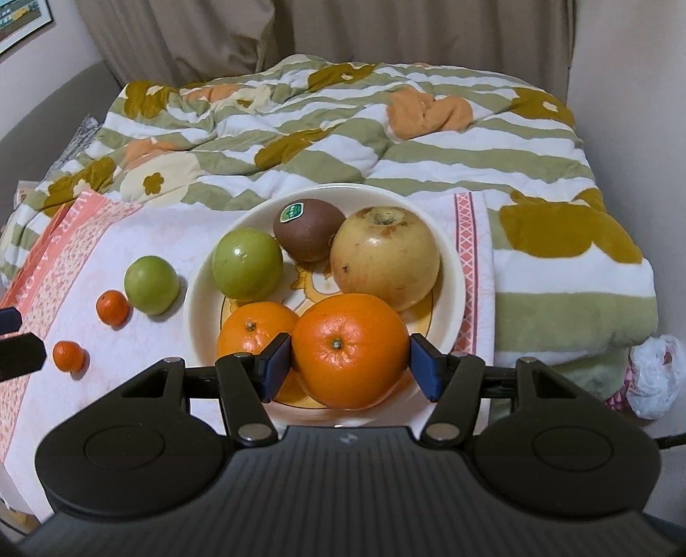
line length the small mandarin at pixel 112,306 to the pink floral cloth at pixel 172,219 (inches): 6
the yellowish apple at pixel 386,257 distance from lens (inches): 7
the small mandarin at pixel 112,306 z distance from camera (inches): 10
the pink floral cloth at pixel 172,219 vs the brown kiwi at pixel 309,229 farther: pink floral cloth
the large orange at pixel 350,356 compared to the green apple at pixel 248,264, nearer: large orange
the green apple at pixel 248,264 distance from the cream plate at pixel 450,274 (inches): 5
